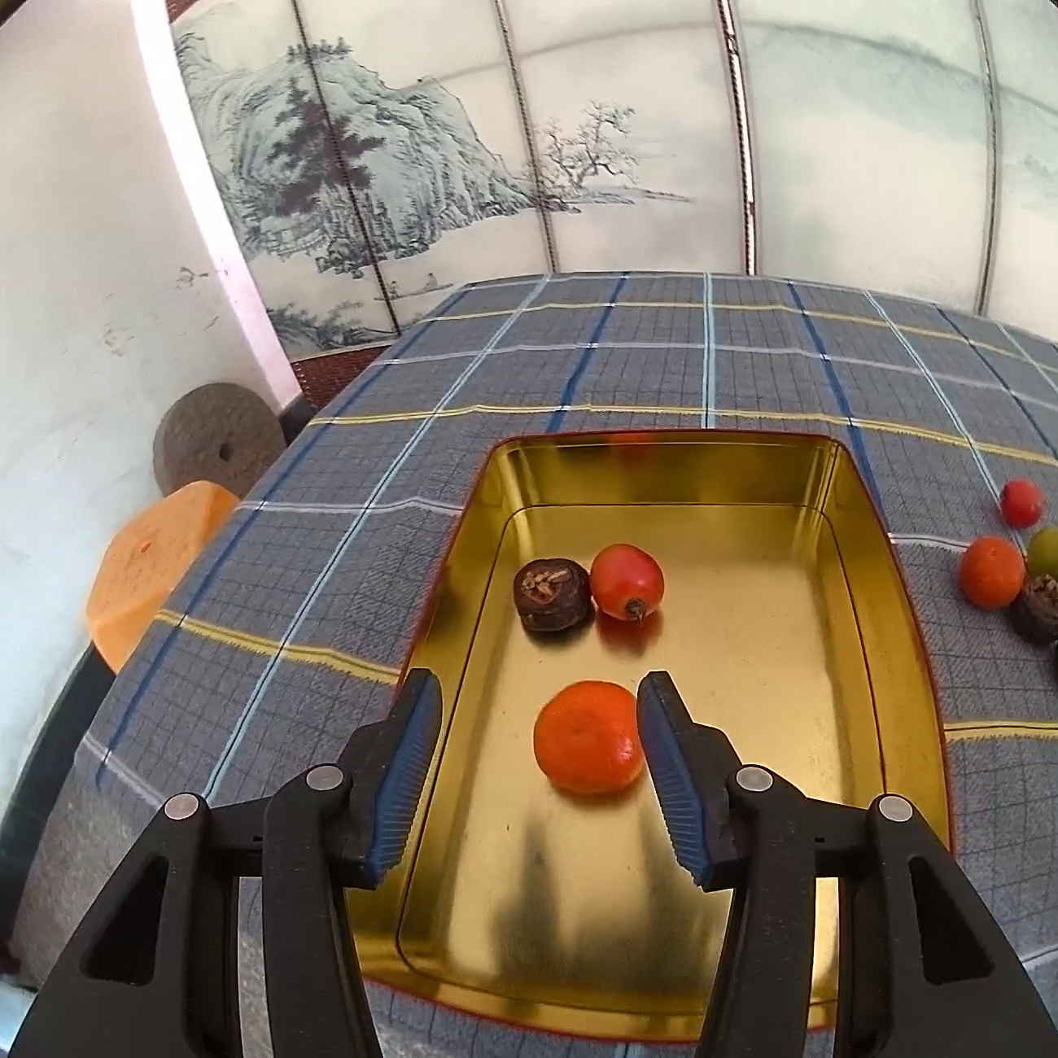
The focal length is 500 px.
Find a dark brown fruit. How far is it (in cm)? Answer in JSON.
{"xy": [553, 595], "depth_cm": 21.1}
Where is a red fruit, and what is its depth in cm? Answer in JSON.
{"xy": [626, 580], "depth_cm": 20.2}
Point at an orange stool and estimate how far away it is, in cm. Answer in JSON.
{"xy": [144, 562], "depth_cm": 61.6}
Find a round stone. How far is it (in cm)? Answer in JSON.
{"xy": [217, 436], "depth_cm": 127.3}
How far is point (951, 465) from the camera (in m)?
0.24
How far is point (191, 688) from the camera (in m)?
0.23
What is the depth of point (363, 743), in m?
0.09
